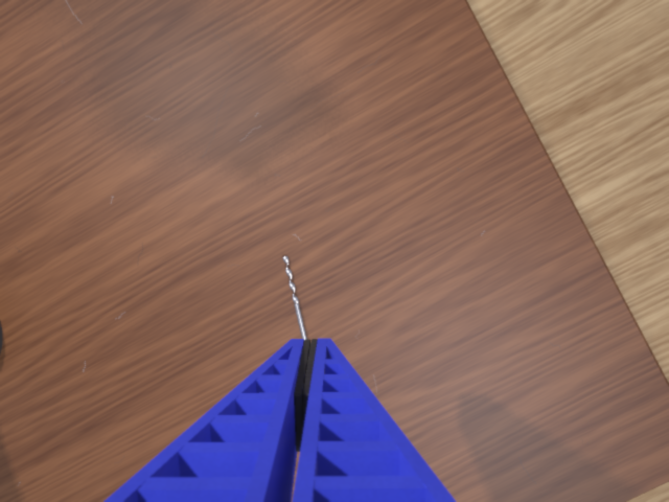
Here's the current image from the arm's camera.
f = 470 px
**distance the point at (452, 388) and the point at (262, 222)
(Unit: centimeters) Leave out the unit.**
16.5

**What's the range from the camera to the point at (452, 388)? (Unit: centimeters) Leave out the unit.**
31.1

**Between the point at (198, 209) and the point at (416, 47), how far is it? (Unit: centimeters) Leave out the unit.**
17.2

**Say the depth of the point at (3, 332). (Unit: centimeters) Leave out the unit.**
32.5

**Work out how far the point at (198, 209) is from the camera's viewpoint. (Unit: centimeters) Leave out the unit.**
31.0

